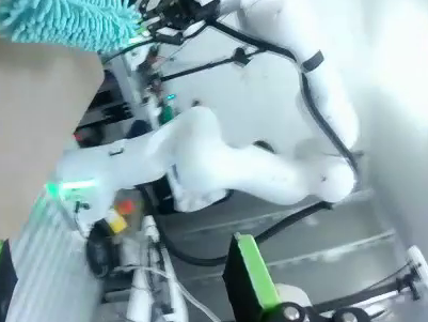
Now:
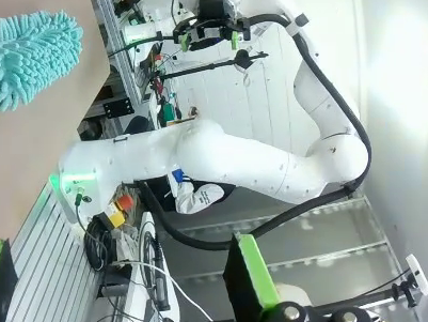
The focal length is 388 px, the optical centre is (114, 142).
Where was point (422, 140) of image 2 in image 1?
[424, 128]
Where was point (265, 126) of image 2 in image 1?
[265, 124]
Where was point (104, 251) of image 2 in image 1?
[105, 257]
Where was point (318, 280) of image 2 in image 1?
[324, 276]
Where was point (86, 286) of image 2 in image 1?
[89, 292]
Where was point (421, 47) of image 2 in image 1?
[417, 37]
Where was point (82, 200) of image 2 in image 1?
[81, 207]
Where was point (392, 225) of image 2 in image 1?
[397, 216]
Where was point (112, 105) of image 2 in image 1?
[111, 110]
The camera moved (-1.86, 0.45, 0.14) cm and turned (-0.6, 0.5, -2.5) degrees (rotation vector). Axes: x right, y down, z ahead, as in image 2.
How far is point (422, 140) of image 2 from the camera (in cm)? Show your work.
Same point in image 1: (424, 128)
Lens distortion: too large to triangulate
Depth by eye ≈ 231.3 cm
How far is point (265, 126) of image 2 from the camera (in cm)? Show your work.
Same point in image 1: (265, 124)
Lens distortion: too large to triangulate
Depth by eye ≈ 326.5 cm
